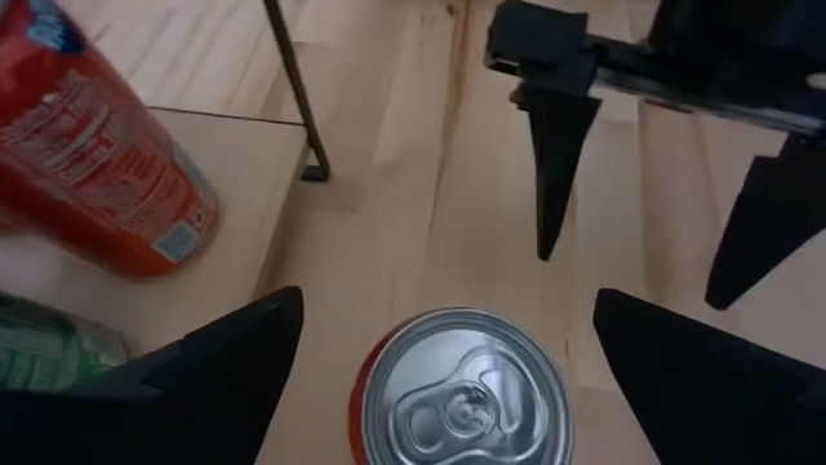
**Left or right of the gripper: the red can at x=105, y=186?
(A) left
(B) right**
A

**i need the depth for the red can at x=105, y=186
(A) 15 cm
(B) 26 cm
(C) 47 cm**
A

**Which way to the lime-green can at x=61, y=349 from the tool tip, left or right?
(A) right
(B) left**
B

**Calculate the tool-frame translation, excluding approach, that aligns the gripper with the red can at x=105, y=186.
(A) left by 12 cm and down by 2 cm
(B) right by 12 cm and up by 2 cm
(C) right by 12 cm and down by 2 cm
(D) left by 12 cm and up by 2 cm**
D

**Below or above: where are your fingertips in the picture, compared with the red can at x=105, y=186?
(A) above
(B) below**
B

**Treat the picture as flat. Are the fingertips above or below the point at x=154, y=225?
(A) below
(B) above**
A

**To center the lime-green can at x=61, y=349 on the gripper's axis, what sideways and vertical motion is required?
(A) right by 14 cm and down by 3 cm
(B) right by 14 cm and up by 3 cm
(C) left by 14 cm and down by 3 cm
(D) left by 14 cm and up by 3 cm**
C

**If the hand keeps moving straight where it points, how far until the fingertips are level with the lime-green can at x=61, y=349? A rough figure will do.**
3 cm

